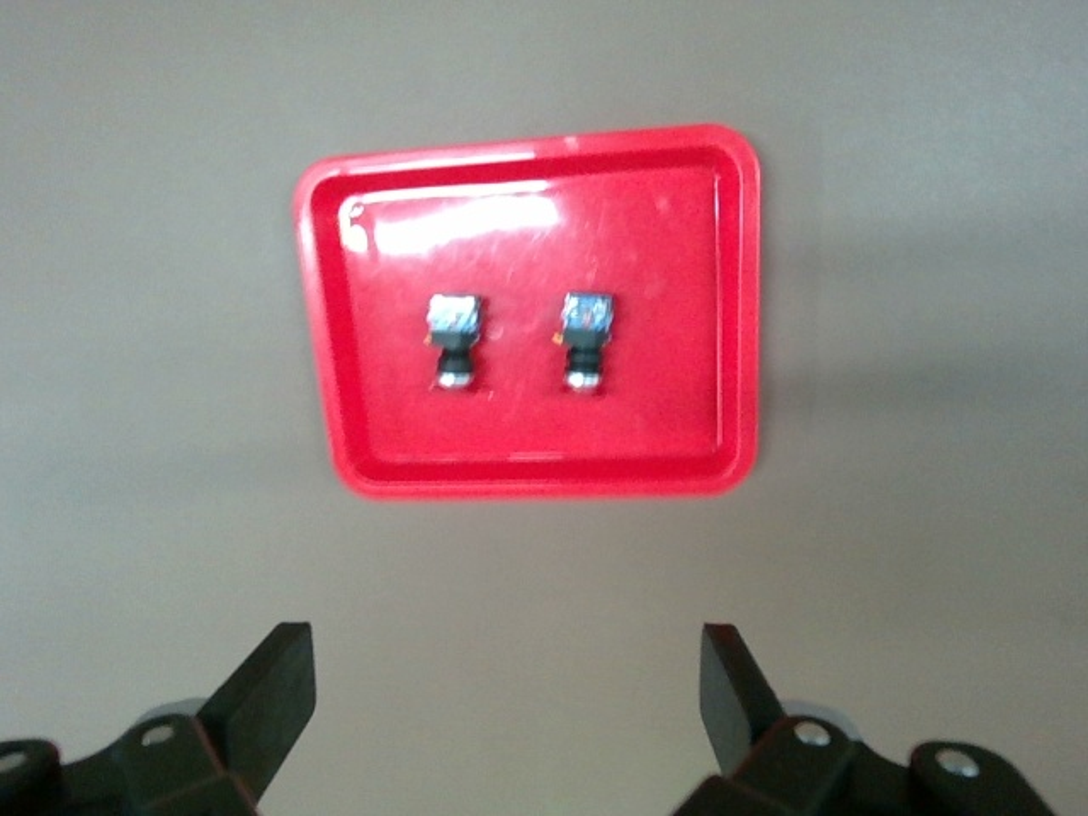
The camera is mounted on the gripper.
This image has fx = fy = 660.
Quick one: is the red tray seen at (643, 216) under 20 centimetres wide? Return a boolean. false
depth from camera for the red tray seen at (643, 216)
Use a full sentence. Measured from the camera, the red tray seen at (643, 216) is 482 millimetres away.
